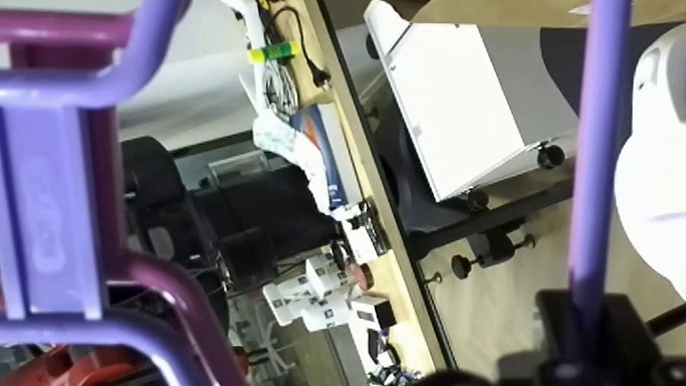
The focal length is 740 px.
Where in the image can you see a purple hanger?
[611,74]

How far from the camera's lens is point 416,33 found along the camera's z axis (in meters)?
1.495

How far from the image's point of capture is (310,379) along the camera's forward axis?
491.6 cm

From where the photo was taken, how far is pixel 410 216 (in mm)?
2276

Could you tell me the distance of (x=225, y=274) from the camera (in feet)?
5.936

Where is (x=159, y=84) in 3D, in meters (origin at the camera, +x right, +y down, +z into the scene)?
(-0.495, -0.292, 2.165)

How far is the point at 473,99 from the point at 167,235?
3.778 feet

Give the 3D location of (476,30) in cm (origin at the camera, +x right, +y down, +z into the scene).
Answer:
(23.4, -28.3, 129.5)

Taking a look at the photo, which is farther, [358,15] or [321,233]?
[358,15]

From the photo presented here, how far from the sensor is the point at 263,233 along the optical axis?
1855 millimetres

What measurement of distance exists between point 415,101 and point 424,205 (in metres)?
0.758

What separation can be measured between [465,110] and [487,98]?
81 mm

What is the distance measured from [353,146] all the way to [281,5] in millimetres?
382

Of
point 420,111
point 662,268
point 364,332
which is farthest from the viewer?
point 364,332

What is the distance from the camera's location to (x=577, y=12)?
54.0 cm

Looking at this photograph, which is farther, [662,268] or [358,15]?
[358,15]

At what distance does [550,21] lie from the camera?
55.2cm

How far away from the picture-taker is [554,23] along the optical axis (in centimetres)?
55.9
